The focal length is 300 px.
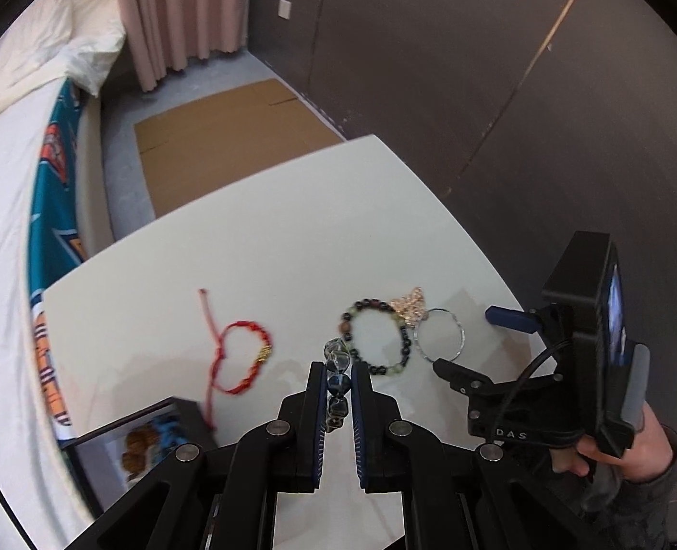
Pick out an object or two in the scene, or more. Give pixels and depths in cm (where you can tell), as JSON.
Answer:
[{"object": "black box", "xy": [152, 433], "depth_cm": 15.7}, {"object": "grey beaded bracelet", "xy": [335, 368]}]

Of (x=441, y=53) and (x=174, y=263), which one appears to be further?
(x=441, y=53)

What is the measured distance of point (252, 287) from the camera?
0.243 meters

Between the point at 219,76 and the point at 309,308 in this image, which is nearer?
the point at 309,308

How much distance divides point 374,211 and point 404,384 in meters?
0.171

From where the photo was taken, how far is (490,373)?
0.243 metres

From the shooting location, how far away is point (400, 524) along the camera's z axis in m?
0.170

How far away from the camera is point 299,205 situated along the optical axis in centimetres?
28.7

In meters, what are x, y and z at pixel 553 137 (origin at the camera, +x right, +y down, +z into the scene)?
(0.415, -0.276, 0.417)

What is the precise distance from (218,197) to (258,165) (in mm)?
681

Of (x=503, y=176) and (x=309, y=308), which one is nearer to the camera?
(x=309, y=308)

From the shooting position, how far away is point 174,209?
2.518 ft

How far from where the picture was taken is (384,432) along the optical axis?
77 millimetres

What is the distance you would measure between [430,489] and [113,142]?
4.498ft

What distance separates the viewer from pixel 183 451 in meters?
0.061

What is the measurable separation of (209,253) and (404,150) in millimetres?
716

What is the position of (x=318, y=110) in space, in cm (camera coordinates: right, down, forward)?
(-8.0, -66.3, 105.9)

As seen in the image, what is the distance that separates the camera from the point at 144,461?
0.485ft
